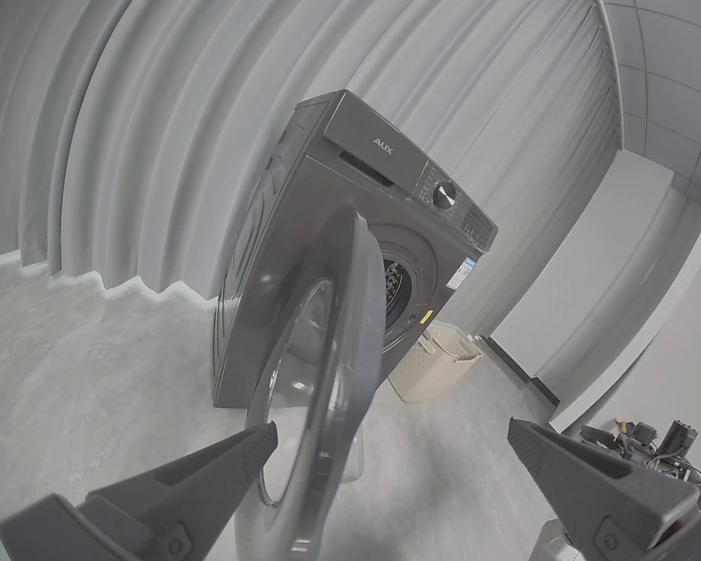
1. Which is the far one, the point at 491,111 or the point at 504,252?
point at 504,252
2. Compute the depth of the point at 430,230 in camera coordinates. Measure in m. Number only.
0.56
3. what is distance of the point at 540,393 to the camera
Measure in m. Number only.
2.10
4. How far does the point at 515,375 lie from the point of view of this shot, in m? Number only.
2.15
